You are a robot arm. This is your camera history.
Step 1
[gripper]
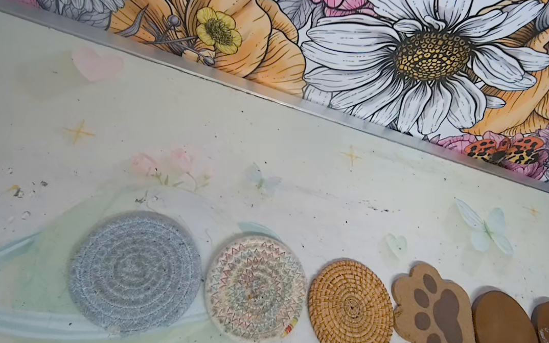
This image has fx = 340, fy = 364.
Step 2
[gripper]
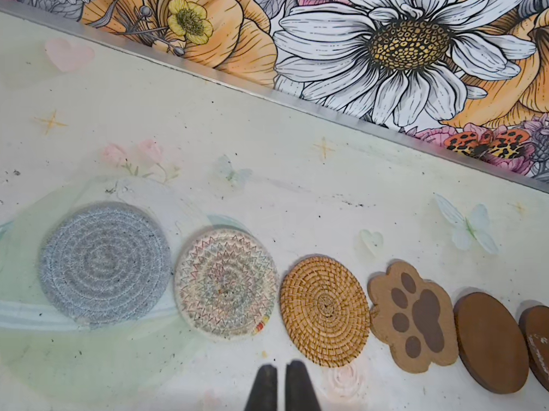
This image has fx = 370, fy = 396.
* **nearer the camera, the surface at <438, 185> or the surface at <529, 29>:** surface at <529, 29>
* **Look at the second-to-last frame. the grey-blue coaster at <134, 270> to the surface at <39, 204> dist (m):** 0.103
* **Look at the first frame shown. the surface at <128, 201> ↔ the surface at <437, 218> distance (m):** 0.407
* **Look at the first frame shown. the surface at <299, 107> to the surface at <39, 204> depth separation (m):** 0.165
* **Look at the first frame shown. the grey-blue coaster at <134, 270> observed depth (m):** 0.340
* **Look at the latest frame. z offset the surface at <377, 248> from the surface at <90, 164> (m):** 0.093
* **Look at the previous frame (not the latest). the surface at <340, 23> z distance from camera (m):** 0.446
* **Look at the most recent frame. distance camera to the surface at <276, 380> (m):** 0.102
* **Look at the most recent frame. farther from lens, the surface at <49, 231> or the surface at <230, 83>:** surface at <230, 83>
